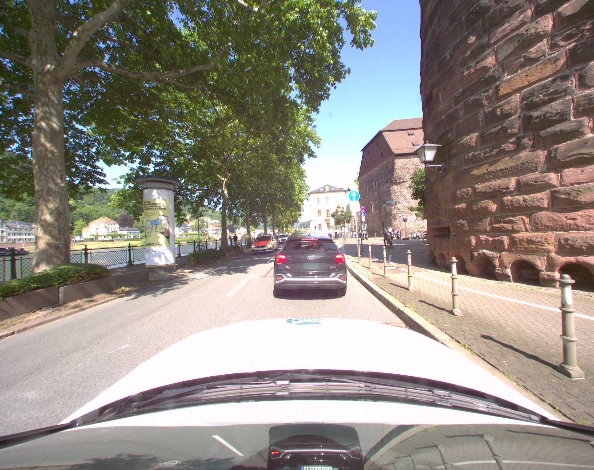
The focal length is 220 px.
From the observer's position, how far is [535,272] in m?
4.83

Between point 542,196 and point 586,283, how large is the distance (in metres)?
1.86

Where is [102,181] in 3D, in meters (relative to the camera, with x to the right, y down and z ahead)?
(-10.91, -2.83, 12.22)

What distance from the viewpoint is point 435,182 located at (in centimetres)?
709

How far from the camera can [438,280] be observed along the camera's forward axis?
5600 millimetres

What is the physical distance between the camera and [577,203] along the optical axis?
4.15 meters

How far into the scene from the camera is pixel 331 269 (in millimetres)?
5025

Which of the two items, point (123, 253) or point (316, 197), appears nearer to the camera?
point (123, 253)

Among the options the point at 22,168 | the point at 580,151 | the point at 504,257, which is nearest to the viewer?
the point at 580,151

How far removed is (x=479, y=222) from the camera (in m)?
5.55

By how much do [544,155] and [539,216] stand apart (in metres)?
1.22

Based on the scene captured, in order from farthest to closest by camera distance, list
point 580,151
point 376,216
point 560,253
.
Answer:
point 376,216 > point 560,253 > point 580,151

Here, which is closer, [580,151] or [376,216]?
[580,151]

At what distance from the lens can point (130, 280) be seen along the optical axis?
24.5ft

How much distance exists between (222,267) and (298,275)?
783cm

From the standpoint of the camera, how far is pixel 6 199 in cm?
1083

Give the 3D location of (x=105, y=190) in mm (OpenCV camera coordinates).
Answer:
(-11247, -2463, 12783)

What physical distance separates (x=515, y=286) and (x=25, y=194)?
19959 mm

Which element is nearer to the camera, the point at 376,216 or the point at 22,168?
the point at 22,168

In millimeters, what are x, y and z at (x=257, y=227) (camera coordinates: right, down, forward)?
(-9772, -1422, 49410)

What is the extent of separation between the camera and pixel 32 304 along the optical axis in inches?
189

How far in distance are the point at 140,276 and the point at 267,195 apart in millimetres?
30731

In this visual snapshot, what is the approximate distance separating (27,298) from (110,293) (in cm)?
192
